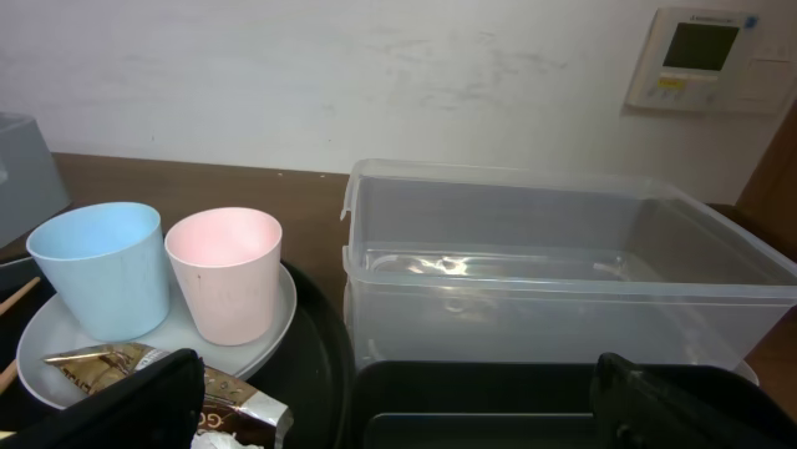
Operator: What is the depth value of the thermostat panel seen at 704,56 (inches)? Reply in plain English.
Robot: From the viewpoint of this photo, the thermostat panel seen at 704,56 is 20.9 in away.
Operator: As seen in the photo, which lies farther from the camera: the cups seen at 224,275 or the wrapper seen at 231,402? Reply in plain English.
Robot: Of the pair the cups seen at 224,275 and the wrapper seen at 231,402, the one farther out is the cups.
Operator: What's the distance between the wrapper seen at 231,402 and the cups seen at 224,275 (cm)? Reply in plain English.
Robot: The Euclidean distance from the wrapper seen at 231,402 to the cups seen at 224,275 measures 7.4 cm.
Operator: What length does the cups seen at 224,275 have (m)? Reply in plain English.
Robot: The actual length of the cups seen at 224,275 is close to 0.099 m.
